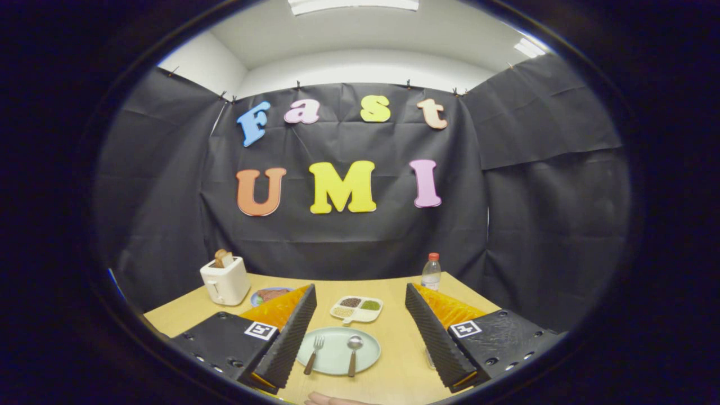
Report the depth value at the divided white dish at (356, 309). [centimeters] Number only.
51.0
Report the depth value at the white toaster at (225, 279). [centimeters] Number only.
38.9
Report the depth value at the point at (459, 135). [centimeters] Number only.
101.2
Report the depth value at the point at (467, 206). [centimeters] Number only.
98.0
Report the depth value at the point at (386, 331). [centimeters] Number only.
39.2
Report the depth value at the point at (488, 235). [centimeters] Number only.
95.3
